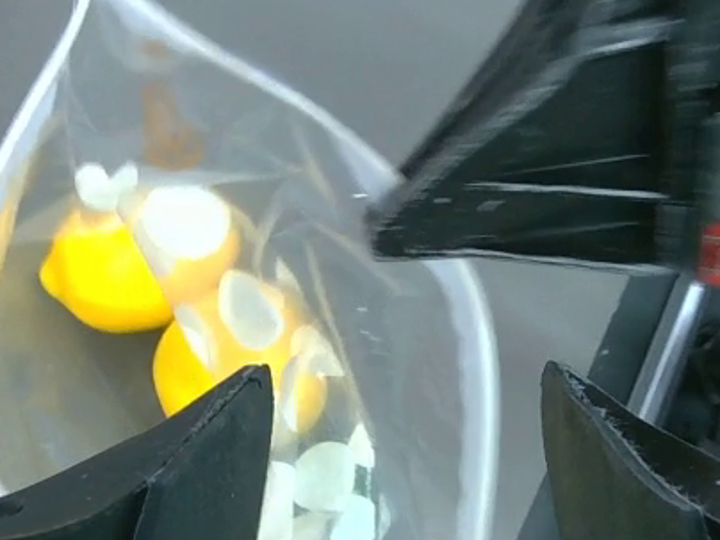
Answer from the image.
How far does the camera sit from the spot at (617, 250)? Use a full sentence.
The spot at (617, 250) has a depth from the camera of 17.7 cm.
At what distance from the camera does the spot at (179, 519) appear? Use a full sentence.
The spot at (179, 519) sits 9.3 cm from the camera.
How far would I have to move to get from the spot at (32, 86) to the spot at (610, 207) in a straight line? Use a full sentence.
The spot at (32, 86) and the spot at (610, 207) are 33.6 cm apart.
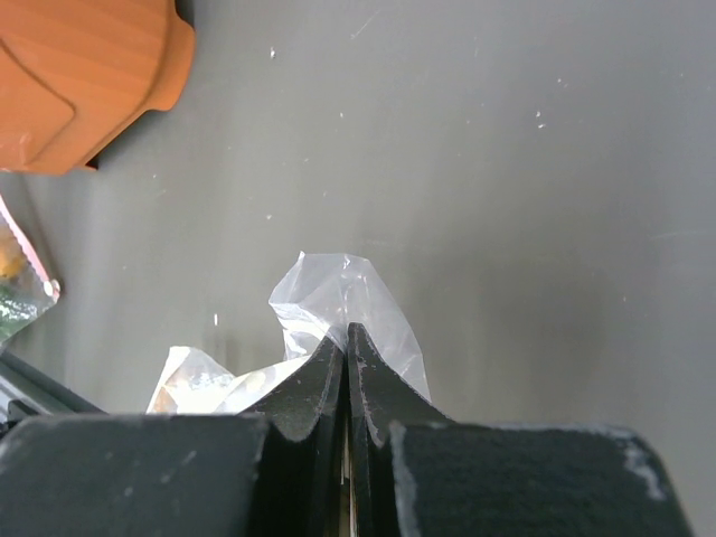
How far does the camera sit from the spot at (111, 40)? Use a full sentence.
The spot at (111, 40) has a depth from the camera of 28.3 cm.
At what distance from the camera does the spot at (622, 239) appear? Use a full sentence.
The spot at (622, 239) sits 16.7 cm from the camera.
How far would I have to move to get from the spot at (605, 83) to the spot at (26, 189) in a straight line? Use a full sentence.
The spot at (605, 83) and the spot at (26, 189) are 64.2 cm apart.
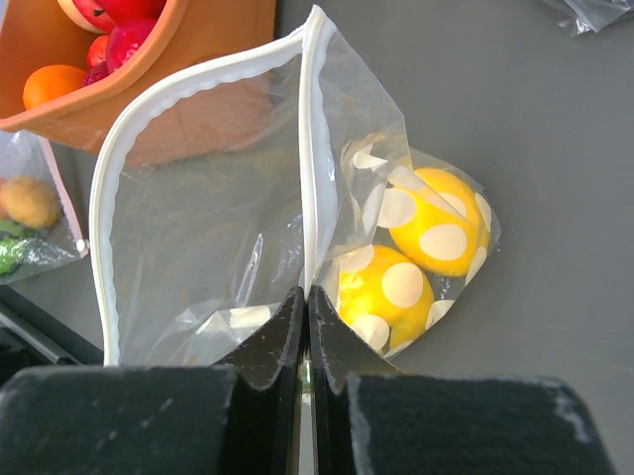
How far does the camera sit from the spot at (380, 256)? Use a full sentence.
The spot at (380, 256) has a depth from the camera of 26.7 cm.
At what distance from the camera does the spot at (609, 46) appear? Use a full sentence.
The spot at (609, 46) sits 29.6 cm from the camera.
How far would I have to move to get from the spot at (548, 194) to the spot at (556, 307) in a straight line? Use a full sentence.
The spot at (548, 194) and the spot at (556, 307) are 8.5 cm apart.
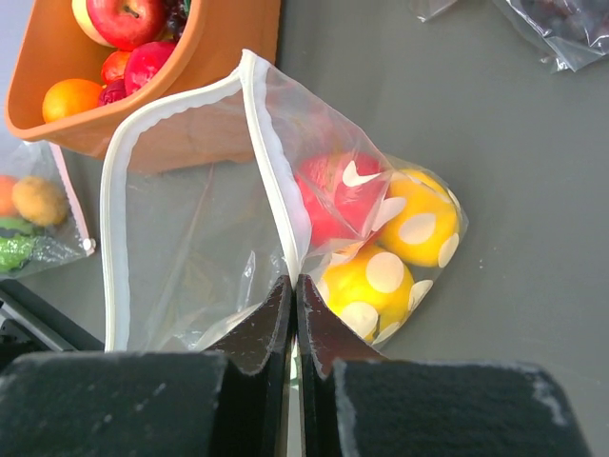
How far does the camera sit from the spot at (281, 296)? Use a full sentence.
The spot at (281, 296) has a depth from the camera of 11.6 cm.
At what distance from the camera does the spot at (303, 20) appear? Use a full sentence.
The spot at (303, 20) sits 47.3 cm from the camera.
How far would I have to move to get from the spot at (559, 147) to the spot at (582, 234) in a straight line? Use a full sentence.
The spot at (559, 147) and the spot at (582, 234) are 7.7 cm apart.
